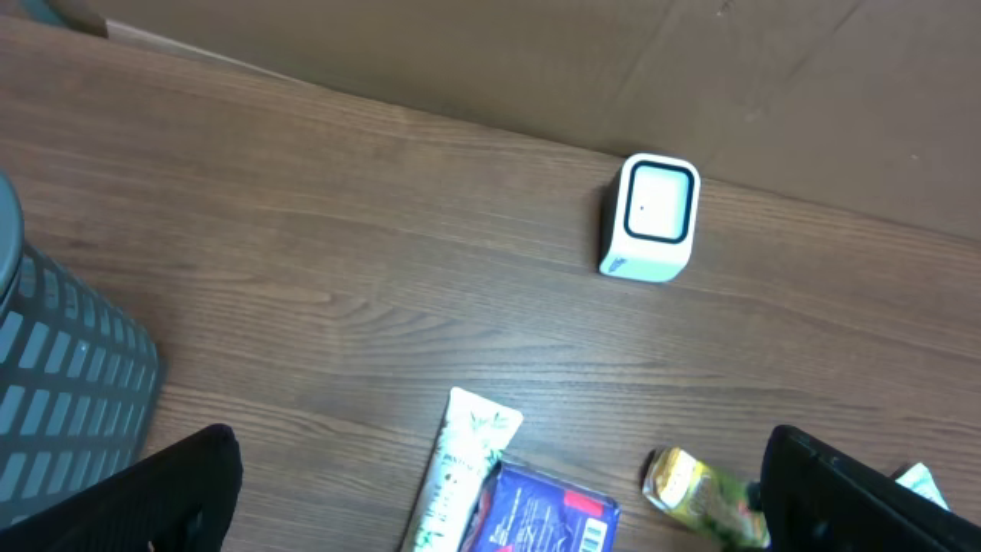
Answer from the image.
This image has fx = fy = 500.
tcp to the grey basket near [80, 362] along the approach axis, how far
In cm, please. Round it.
20 centimetres
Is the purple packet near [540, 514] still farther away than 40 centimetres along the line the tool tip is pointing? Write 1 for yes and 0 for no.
0
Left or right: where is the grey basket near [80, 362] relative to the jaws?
left
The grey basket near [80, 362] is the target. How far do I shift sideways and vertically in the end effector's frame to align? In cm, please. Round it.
left: 28 centimetres, down: 13 centimetres
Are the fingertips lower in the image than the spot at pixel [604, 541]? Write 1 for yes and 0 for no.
0
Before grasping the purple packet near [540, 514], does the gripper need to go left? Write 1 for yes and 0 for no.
0
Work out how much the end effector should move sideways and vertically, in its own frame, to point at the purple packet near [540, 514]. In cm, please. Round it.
right: 4 centimetres, down: 31 centimetres
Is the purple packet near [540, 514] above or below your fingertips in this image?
below
